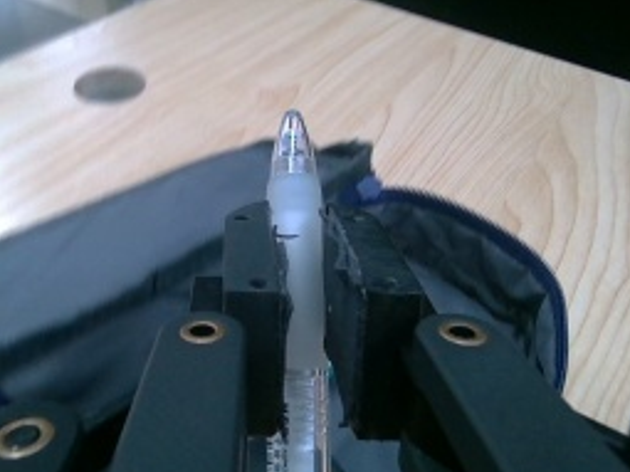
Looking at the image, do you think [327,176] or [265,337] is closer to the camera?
[265,337]

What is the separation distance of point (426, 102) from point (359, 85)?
0.048 meters

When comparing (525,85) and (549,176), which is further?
(525,85)

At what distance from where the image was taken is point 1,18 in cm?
173.4

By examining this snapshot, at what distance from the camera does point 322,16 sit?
463 millimetres

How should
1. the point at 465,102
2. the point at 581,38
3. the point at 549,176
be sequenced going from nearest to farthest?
the point at 549,176, the point at 465,102, the point at 581,38

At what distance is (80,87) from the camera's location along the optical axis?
351 millimetres

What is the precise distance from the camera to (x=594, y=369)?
0.792ft

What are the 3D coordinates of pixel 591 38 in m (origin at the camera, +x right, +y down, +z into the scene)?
(0.237, -0.172, 0.501)

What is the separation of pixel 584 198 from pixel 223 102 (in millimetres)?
225

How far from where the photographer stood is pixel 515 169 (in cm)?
33.8

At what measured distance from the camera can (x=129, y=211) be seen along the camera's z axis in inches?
9.06

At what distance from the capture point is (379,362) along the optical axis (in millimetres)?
78

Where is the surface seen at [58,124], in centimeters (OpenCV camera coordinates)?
(-16.1, -7.0, 31.9)

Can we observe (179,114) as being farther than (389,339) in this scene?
Yes

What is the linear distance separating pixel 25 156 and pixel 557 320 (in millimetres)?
280

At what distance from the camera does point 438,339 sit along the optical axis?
0.073 m

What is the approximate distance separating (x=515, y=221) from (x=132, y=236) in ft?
0.667

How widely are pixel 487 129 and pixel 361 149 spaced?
159 millimetres

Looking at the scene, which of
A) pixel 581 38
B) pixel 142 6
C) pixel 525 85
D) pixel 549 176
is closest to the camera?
pixel 549 176

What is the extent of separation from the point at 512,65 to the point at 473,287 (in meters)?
0.253

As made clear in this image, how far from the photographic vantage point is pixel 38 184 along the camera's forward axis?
27.9cm

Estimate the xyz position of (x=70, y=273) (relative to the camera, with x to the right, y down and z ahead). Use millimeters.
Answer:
(-92, 14, 191)
